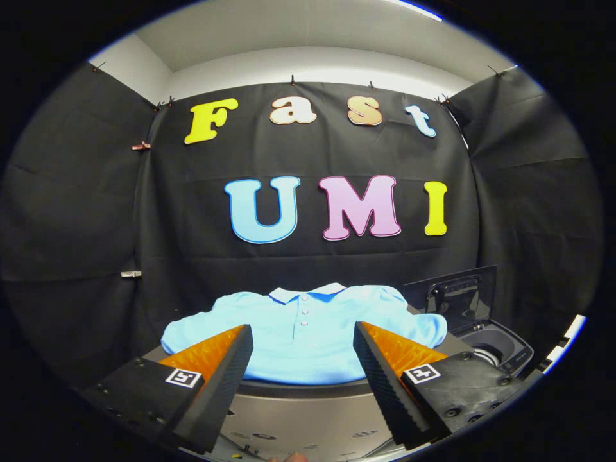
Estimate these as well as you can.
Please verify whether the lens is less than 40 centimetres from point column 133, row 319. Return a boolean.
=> false
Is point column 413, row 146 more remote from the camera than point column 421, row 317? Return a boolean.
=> true
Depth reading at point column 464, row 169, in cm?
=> 95.5
